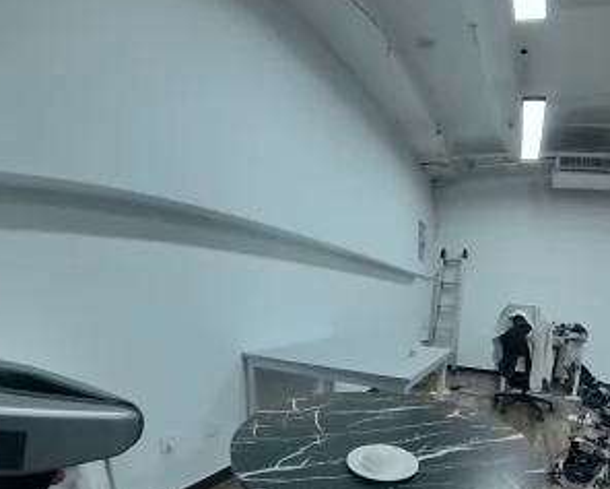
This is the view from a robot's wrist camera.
please estimate depth for the table at (291, 440)
Don't guess: give "absent" if it isn't shown.
Around 0.66 metres
Where in the image do you see a white desk, and how far from the camera (in metres)? Don't guess: give "absent" if it isn't shown.
(330, 366), 1.39 metres
Estimate the distance between the camera and the spot at (279, 149).
Around 1.93 metres
Calculate the distance from the spot at (215, 345) to the spot at (497, 256).
Around 4.27 metres
How far off is the plate from whoever took this picture? Don't guess: give "absent" if it isn't shown.
Around 0.52 metres
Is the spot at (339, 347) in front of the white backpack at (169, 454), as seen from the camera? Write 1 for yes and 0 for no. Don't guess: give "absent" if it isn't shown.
absent
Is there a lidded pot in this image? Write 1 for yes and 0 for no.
0
